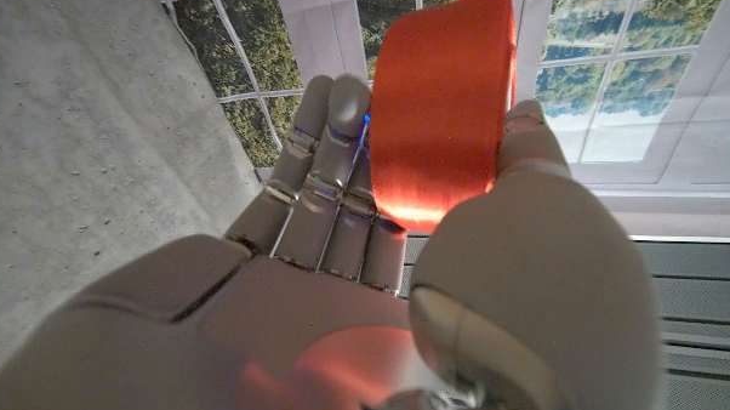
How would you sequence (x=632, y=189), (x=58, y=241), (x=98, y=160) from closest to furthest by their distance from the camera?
(x=58, y=241), (x=98, y=160), (x=632, y=189)

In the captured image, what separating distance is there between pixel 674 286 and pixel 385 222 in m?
1.806

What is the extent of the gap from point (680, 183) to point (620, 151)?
0.159 meters

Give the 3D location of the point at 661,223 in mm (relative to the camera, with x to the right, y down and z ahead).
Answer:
(728, 43, 631)

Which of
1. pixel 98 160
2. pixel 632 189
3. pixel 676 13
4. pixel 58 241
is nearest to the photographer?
pixel 676 13

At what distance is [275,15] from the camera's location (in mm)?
555

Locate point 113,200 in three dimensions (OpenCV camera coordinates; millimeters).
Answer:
(-503, -7, 564)

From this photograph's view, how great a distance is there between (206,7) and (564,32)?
68.1cm

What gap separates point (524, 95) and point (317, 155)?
0.574 m

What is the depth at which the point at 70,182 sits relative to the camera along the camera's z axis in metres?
0.503

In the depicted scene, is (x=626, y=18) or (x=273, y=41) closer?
(x=626, y=18)

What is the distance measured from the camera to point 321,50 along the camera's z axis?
573 millimetres

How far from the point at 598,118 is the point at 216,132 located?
94.8cm

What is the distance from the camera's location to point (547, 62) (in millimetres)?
492

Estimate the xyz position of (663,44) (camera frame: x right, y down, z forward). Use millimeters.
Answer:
(504, -250, 438)

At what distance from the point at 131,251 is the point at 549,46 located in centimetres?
91.0

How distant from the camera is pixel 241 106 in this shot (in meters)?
0.705

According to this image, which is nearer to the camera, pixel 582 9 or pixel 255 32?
pixel 582 9

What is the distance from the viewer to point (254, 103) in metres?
0.693

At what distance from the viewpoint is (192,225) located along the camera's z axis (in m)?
0.733

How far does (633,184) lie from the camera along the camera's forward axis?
58.6 centimetres

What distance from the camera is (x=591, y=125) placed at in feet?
1.763

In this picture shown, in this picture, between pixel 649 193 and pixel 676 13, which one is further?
pixel 649 193
